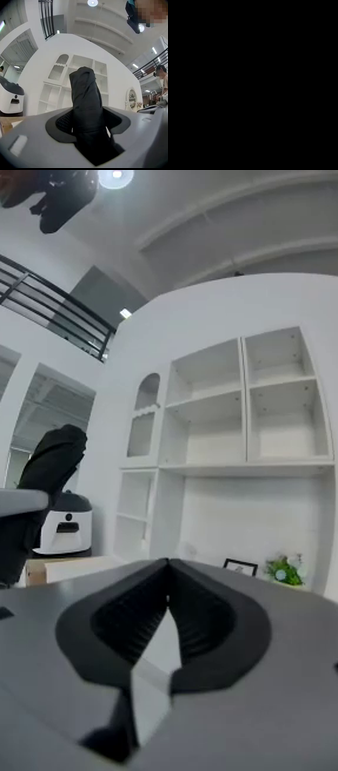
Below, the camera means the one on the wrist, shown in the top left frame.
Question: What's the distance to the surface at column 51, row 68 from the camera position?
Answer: approx. 27.0 inches

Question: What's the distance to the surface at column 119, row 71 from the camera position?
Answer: approx. 49.9 inches

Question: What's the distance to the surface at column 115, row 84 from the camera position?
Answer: approx. 42.4 inches

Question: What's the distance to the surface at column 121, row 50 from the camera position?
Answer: approx. 148.2 inches

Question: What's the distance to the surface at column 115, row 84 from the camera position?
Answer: approx. 42.2 inches

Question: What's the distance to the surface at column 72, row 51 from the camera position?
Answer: approx. 48.2 inches

